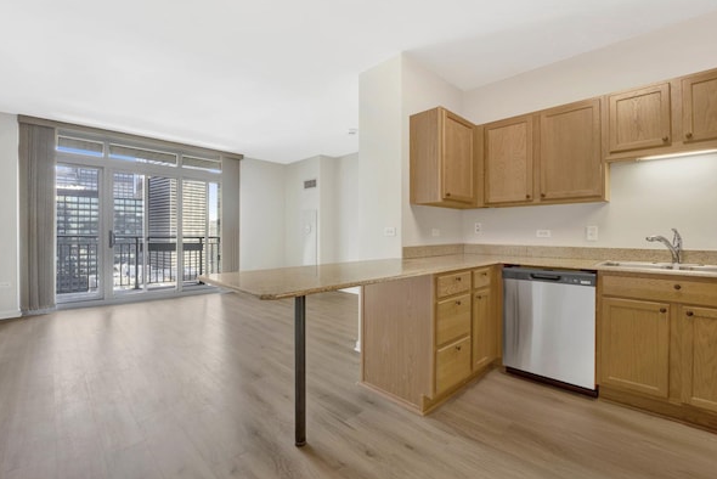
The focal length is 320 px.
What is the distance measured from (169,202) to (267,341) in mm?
3927

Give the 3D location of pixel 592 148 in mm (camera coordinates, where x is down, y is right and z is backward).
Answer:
(-734, 1893, -2567)

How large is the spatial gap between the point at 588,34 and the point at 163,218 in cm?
651

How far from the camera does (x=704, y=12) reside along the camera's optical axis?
2.34 meters

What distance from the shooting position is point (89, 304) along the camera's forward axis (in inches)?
199

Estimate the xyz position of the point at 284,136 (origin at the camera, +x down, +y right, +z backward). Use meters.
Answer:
(-1.77, -1.27, -5.46)

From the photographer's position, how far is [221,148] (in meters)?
6.23

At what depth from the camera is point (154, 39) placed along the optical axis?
2685 mm

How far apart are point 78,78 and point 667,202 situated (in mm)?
5611

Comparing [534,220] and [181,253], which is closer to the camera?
[534,220]

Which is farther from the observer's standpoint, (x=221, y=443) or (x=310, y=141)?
(x=310, y=141)

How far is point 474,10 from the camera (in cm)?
234

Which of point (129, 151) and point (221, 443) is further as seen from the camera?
point (129, 151)

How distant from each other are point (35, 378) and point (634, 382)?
444 cm

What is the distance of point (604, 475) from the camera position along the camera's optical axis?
1.55m

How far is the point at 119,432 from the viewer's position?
6.24 ft

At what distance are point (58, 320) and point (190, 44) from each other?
4084 millimetres

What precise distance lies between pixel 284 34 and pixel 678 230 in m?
3.48

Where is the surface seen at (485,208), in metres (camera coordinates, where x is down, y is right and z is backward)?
(-0.34, 1.38, -3.45)

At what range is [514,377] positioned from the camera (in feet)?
8.63

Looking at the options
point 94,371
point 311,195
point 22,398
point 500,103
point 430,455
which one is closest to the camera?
point 430,455

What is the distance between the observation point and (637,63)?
2617 mm

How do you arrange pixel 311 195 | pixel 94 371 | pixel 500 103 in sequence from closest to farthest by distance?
pixel 94 371 < pixel 500 103 < pixel 311 195
